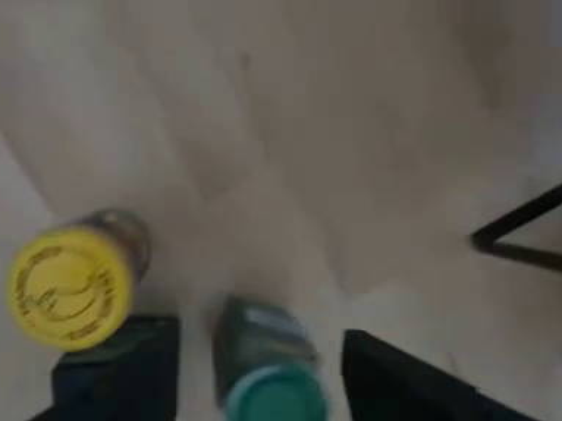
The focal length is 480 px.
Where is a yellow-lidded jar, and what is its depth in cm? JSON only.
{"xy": [79, 269], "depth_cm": 18.4}
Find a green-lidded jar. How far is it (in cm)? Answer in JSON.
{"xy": [272, 396], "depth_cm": 19.7}
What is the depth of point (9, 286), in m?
0.183
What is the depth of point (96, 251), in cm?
18.4
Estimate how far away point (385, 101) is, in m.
0.280
